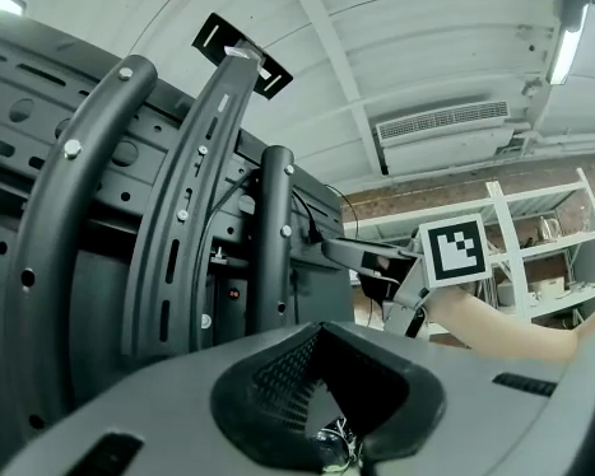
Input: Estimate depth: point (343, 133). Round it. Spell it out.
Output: two hundred thirteen centimetres
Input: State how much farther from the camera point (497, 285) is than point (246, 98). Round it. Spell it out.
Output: one hundred nine centimetres
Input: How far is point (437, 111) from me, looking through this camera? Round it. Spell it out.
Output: one hundred thirty-seven centimetres
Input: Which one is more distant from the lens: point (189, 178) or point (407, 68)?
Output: point (407, 68)
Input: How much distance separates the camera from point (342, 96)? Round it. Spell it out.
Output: one hundred sixty-five centimetres
